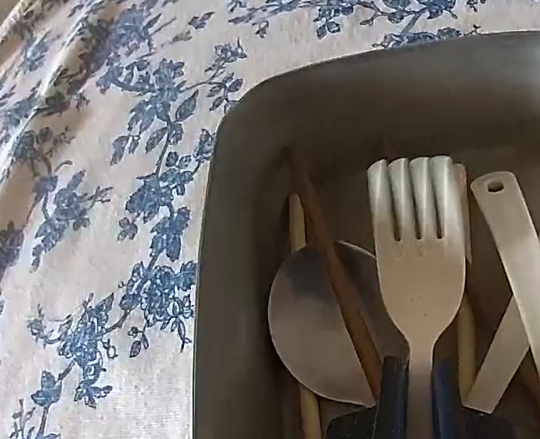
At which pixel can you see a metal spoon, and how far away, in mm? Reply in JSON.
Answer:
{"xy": [311, 312], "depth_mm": 155}

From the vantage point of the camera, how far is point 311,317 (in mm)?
154

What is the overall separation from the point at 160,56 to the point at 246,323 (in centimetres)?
20.7

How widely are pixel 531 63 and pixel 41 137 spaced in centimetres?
26.9

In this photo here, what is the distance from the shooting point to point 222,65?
0.897 ft

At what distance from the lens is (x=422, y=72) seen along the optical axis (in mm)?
156

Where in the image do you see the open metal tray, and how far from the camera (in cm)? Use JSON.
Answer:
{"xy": [421, 69], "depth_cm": 15.5}

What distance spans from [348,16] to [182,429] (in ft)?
0.70

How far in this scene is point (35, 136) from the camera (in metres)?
0.29

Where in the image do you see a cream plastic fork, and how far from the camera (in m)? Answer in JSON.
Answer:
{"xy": [419, 252], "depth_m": 0.142}

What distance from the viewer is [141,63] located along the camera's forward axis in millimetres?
298

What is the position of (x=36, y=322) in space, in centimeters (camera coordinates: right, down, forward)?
(-11.1, 4.4, 21.9)

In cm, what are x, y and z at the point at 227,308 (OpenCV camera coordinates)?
(-1.2, 2.3, 13.6)

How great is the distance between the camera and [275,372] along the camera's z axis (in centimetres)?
15.5

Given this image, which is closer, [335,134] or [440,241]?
[440,241]

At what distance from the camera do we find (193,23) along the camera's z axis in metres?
0.31

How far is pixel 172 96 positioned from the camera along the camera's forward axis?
0.889ft

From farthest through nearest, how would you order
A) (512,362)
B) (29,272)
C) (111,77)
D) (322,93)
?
(111,77)
(29,272)
(322,93)
(512,362)

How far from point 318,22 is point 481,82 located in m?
0.14

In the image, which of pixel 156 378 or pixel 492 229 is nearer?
pixel 492 229
